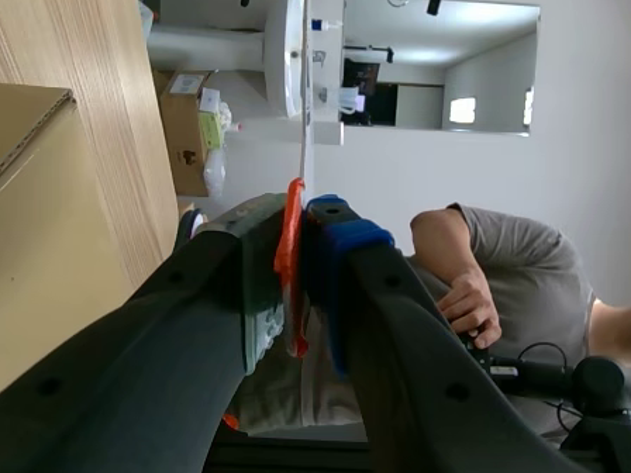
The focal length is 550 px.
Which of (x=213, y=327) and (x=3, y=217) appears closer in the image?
(x=213, y=327)

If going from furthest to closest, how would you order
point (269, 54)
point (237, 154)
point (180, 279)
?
point (237, 154), point (269, 54), point (180, 279)

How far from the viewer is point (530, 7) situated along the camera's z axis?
207.2 centimetres

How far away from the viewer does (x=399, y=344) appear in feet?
0.245

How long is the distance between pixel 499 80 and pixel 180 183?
1393 millimetres

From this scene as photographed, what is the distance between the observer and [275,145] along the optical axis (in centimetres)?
227.2

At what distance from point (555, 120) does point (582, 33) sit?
0.358 metres

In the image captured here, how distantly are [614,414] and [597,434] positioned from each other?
4.3 centimetres

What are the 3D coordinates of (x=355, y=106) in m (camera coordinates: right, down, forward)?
(0.171, -0.553, 2.304)

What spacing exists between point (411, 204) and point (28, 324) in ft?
7.234

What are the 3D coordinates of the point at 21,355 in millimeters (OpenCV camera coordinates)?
(-78, 31, 152)

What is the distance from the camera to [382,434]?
81 mm

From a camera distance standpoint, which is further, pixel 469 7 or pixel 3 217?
pixel 469 7

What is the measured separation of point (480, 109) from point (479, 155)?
9.59 inches

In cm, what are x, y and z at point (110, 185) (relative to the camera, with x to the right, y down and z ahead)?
(-16.3, -4.2, 44.9)

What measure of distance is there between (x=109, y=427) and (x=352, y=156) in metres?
2.252

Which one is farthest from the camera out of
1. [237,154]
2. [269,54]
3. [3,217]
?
[237,154]

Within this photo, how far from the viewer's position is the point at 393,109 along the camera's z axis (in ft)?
7.765

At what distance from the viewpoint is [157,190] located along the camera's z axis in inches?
22.14

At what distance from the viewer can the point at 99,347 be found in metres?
0.072

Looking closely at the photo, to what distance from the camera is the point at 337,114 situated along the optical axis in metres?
2.237

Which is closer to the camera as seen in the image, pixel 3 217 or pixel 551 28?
pixel 3 217

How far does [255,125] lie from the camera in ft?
7.283
